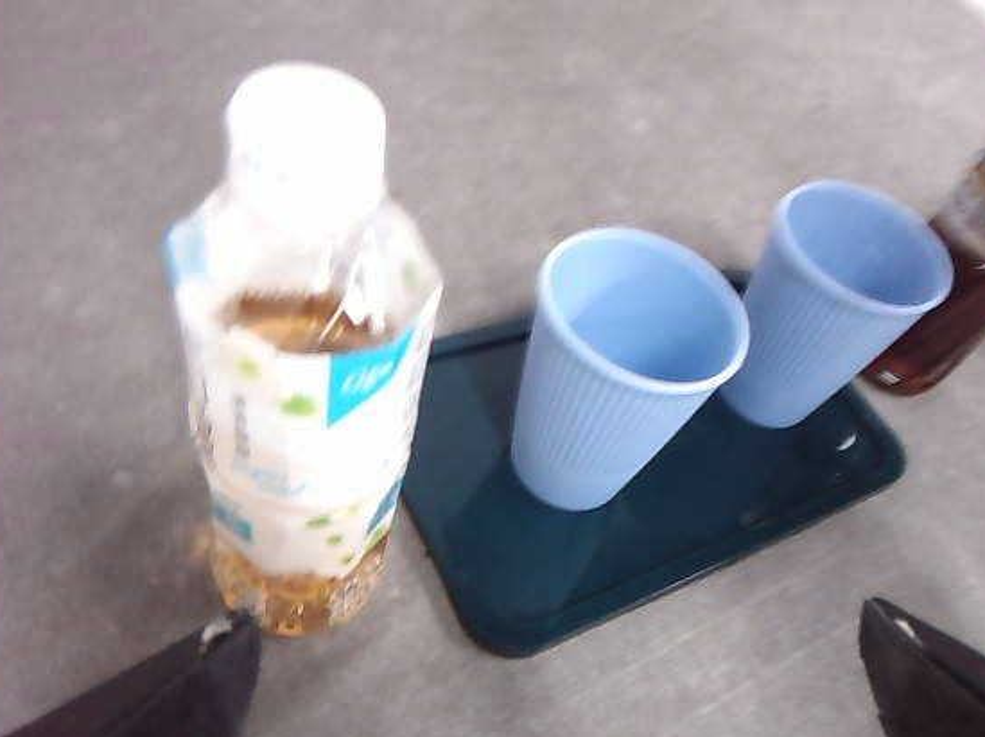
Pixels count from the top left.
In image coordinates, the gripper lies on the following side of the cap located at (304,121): right.
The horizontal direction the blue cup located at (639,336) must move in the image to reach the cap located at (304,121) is left.
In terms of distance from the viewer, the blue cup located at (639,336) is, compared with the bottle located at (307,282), farther.
